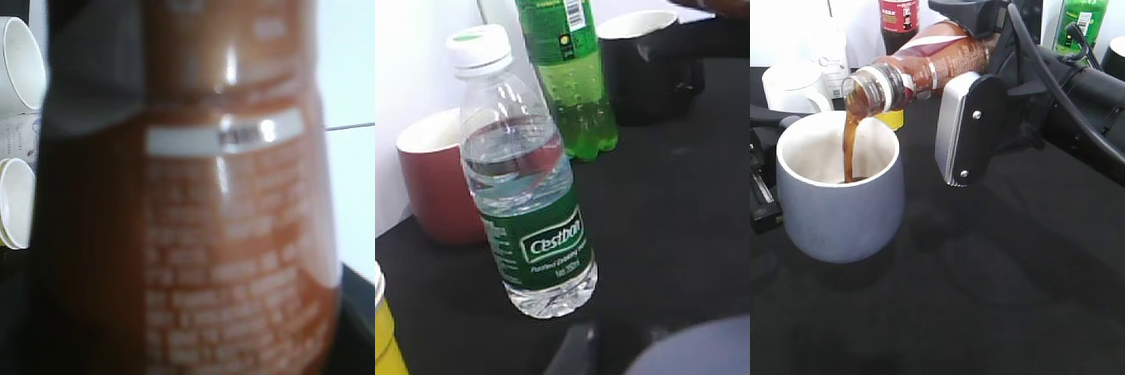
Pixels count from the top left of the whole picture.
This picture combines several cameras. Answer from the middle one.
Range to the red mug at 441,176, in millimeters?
About 443 millimeters.
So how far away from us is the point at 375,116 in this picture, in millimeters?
About 510 millimeters.
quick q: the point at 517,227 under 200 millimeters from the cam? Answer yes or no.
No.
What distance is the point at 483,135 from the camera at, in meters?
About 0.328 meters.
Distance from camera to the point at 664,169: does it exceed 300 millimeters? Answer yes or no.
Yes.
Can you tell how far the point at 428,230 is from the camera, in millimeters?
About 470 millimeters.
